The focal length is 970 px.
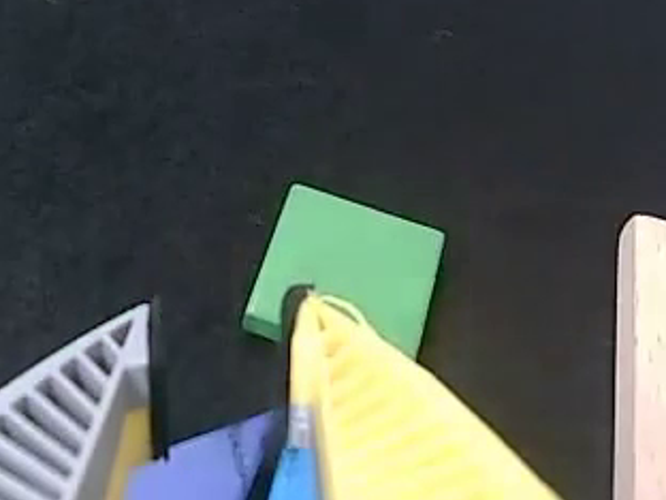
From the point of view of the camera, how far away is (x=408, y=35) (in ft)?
0.825

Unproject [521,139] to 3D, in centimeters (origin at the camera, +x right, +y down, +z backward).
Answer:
(4.5, -2.7, -24.1)

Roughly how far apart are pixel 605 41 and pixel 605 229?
59 millimetres

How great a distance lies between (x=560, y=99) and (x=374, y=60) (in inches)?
1.85

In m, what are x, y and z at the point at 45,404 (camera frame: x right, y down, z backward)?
(-0.032, 0.017, -0.106)

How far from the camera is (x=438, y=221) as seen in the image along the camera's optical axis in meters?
0.225

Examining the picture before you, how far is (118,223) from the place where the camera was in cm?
20.7

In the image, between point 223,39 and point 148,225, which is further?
point 223,39

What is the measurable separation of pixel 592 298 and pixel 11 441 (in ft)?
0.493

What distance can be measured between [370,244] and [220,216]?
0.034 m

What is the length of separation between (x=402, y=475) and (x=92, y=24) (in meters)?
0.165

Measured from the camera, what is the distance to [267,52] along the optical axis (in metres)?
0.239

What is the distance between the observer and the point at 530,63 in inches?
10.01

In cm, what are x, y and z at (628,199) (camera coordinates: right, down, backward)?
(6.8, -1.2, -23.8)

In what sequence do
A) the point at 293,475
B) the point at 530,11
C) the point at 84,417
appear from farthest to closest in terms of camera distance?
the point at 530,11
the point at 293,475
the point at 84,417

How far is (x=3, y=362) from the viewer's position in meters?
0.187

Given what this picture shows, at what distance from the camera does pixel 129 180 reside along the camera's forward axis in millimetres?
213

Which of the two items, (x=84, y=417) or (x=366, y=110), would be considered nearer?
(x=84, y=417)

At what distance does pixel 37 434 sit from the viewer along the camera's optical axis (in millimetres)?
102

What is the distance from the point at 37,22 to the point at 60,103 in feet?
0.085

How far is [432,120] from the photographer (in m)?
0.239

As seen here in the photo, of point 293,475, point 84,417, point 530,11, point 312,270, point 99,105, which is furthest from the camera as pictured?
point 530,11

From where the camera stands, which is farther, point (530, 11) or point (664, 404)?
point (530, 11)
